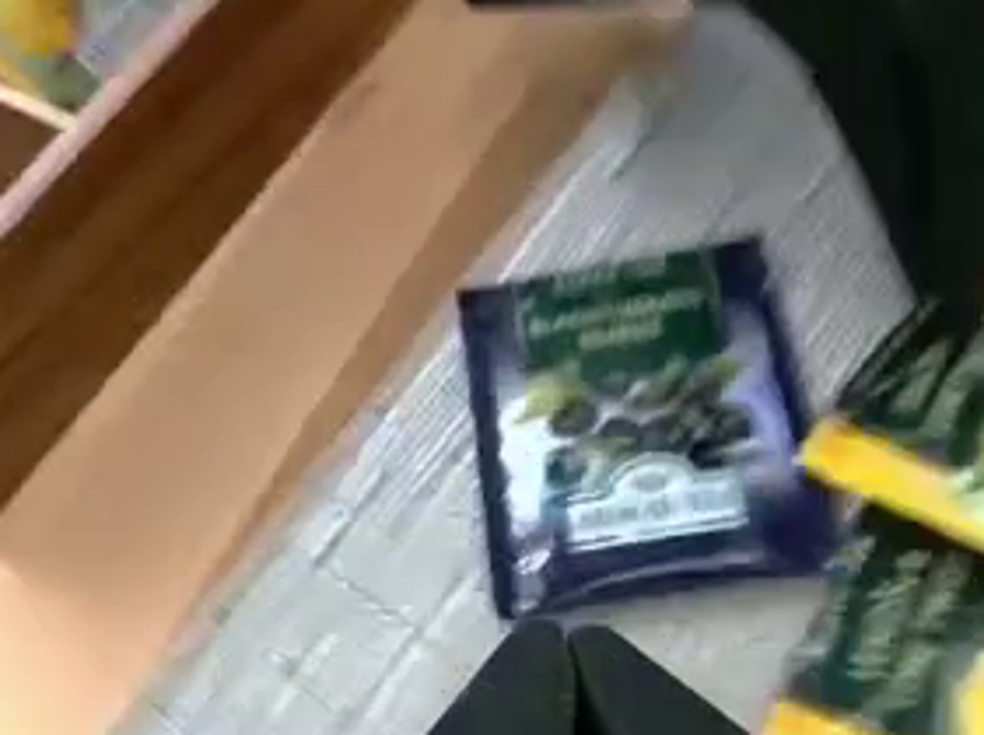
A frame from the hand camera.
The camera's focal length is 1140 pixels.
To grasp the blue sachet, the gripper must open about 6.7 centimeters.
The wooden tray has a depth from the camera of 24.5 centimeters.
